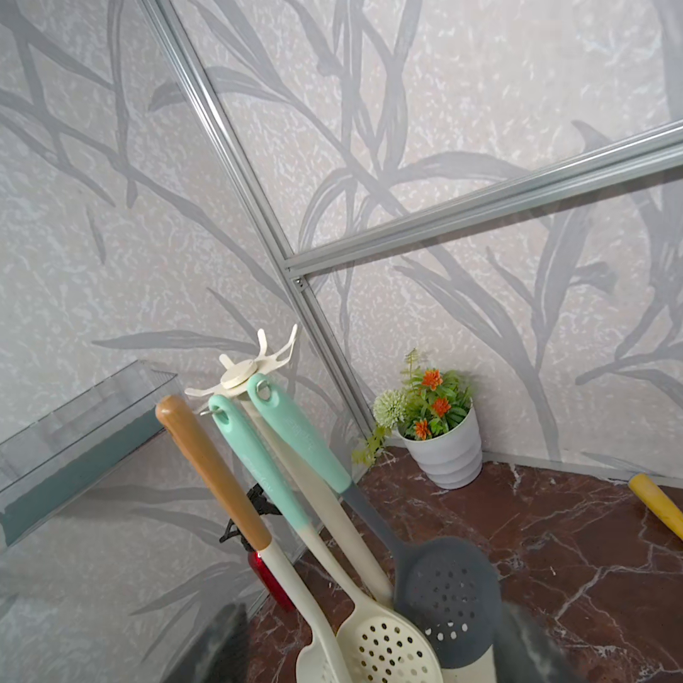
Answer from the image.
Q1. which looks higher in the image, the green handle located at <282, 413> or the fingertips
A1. the green handle located at <282, 413>

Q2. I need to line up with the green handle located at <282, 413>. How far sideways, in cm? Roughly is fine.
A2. 6 cm to the left

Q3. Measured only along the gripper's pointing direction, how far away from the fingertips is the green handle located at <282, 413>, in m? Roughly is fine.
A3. 0.17 m

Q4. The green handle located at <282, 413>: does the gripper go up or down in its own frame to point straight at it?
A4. down

